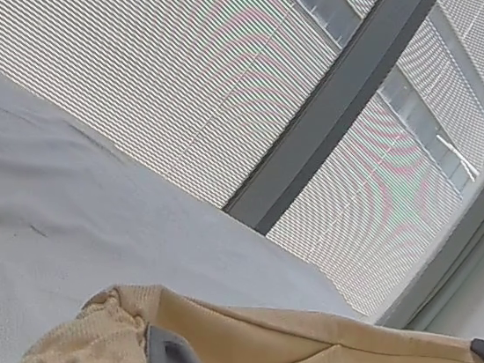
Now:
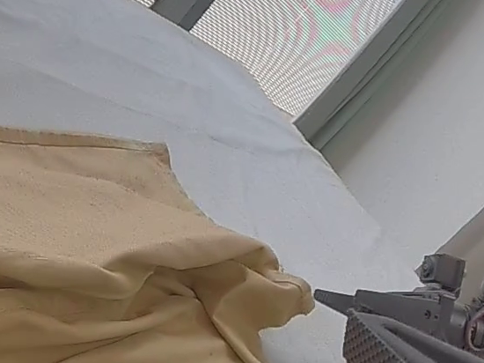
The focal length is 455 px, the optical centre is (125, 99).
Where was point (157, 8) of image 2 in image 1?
[231, 211]
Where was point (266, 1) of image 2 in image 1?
[340, 203]
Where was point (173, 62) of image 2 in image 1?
[261, 279]
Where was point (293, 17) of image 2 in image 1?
[368, 218]
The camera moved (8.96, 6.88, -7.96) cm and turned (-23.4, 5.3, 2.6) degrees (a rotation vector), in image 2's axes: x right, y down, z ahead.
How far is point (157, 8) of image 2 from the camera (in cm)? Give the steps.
Same point in image 1: (231, 211)
Lens distortion: small
Corrected for the turn = (231, 211) rotated by (23.4, -5.3, -2.6) degrees = (186, 18)
Shift in x = 186 - 157 = 29 px
Pixels from centre = 186 - 125 = 61 px
Depth = (focal length * move right - pixels from centre * move ahead) / shift = (455 * 8.96 - 61 * (-7.96)) / 29 = (4076.8 - (-485.56)) / 29 = 4562.36 / 29 = 157.3 cm
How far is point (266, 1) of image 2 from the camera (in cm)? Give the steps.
Same point in image 1: (340, 203)
Lens distortion: too large to triangulate
Depth by eye ~ 165.6 cm
